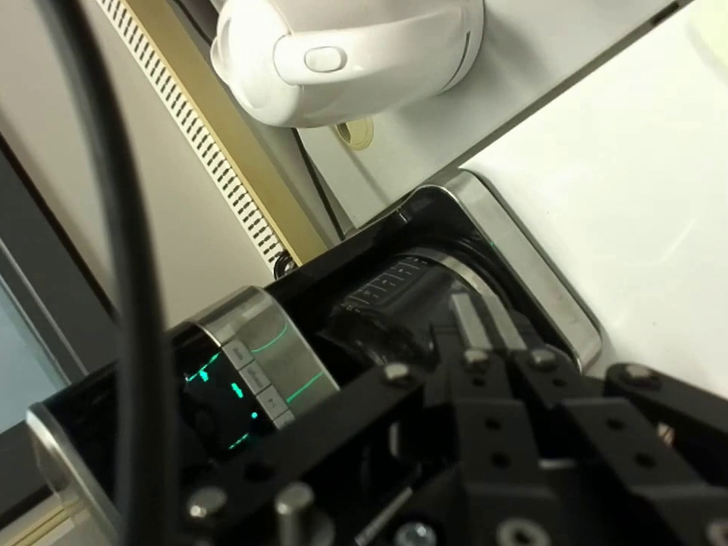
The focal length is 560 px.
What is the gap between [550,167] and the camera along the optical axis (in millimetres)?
413

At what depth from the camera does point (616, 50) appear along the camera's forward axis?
1.191 ft

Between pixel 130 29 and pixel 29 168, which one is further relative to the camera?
pixel 130 29

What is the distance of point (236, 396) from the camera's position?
292mm

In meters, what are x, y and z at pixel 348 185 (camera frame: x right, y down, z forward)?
(-0.021, -0.122, 0.775)

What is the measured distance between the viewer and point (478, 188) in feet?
1.444

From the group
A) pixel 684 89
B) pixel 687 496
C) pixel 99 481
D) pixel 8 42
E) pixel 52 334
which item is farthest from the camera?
pixel 8 42

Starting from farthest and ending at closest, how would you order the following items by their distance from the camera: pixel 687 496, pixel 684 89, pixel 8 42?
pixel 8 42
pixel 684 89
pixel 687 496

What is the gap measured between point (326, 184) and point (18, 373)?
447 mm

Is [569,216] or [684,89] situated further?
[569,216]

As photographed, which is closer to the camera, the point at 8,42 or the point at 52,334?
the point at 52,334

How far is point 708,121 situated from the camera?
33.1cm

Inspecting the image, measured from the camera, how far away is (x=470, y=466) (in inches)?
3.47

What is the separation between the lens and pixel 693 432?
0.357 feet

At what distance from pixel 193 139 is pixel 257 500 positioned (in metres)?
0.703

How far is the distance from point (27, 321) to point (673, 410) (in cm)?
67.1

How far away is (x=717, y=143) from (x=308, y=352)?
275 millimetres

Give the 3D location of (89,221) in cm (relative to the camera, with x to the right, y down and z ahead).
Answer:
(-31.8, -6.0, 65.2)

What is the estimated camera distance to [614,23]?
468mm

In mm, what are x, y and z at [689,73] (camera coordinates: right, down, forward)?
(193, -118, 327)

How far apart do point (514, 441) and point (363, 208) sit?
0.690 m

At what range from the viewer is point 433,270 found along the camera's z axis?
0.418 meters

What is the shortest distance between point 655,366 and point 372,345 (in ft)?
0.747
